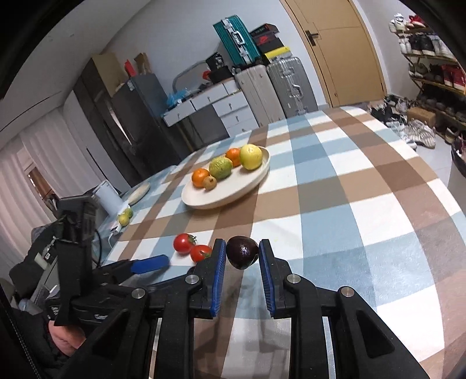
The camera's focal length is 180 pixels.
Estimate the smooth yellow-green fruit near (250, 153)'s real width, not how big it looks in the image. ~1.7in
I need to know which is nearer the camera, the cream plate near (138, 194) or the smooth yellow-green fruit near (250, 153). the smooth yellow-green fruit
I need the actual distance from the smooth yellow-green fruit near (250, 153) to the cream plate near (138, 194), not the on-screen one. ~34.6in
